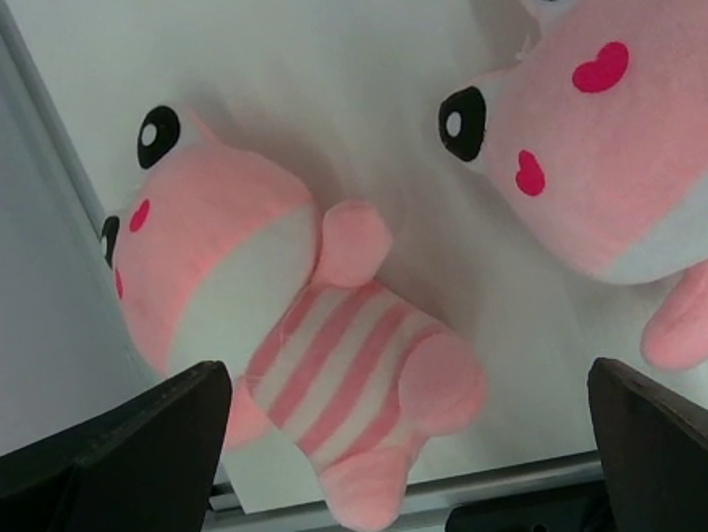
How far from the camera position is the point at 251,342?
0.264 meters

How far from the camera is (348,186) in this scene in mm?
304

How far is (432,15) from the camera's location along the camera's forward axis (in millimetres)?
270

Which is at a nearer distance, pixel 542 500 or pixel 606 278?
pixel 606 278

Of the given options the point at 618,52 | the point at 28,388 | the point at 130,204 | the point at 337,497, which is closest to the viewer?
the point at 618,52

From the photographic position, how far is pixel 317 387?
0.852ft

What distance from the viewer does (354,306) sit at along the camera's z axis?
0.855 feet

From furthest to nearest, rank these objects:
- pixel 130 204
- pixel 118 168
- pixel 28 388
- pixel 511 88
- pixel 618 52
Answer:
1. pixel 28 388
2. pixel 118 168
3. pixel 130 204
4. pixel 511 88
5. pixel 618 52

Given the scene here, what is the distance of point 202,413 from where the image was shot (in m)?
0.134

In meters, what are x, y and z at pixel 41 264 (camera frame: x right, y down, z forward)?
(-0.193, -0.001, 0.404)

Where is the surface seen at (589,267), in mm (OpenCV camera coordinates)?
(79, 1, 208)

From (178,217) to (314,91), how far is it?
0.301ft

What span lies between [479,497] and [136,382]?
0.233m

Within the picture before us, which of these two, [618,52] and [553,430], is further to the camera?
[553,430]

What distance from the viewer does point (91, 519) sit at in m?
0.089

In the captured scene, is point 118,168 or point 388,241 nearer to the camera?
point 388,241

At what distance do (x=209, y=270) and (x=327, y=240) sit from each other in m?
0.048

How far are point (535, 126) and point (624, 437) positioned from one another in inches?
4.21

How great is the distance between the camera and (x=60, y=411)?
0.391 metres

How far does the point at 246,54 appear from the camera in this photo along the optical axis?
308 millimetres

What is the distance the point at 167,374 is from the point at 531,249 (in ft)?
0.552

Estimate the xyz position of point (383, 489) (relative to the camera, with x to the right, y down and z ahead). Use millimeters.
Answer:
(13, 93, 258)

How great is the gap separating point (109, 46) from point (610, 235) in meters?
0.270
